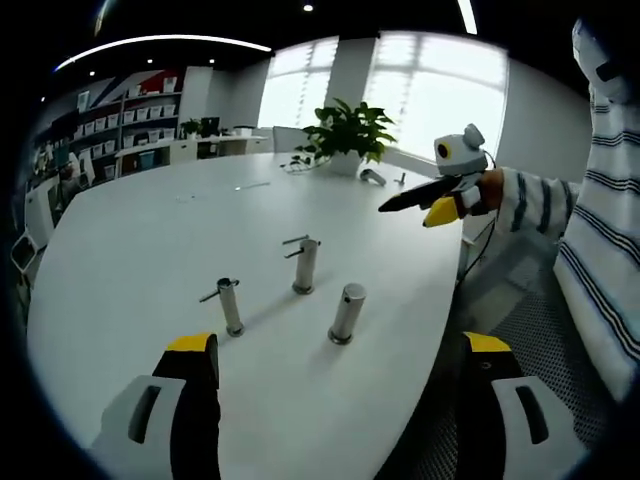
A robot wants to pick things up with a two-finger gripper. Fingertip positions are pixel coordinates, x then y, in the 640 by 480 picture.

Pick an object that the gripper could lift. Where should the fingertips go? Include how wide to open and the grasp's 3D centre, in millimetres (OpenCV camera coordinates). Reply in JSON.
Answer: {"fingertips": [[194, 306], [255, 310]], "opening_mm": 59, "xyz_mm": [-98, 57, 163]}

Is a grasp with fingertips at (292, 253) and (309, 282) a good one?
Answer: Yes

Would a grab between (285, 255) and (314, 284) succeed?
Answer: Yes

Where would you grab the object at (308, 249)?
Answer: [[265, 275], [327, 261]]

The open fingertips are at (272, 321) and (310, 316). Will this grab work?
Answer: No

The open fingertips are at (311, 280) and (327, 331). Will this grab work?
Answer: No

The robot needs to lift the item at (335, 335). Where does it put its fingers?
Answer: [[325, 307], [368, 321]]

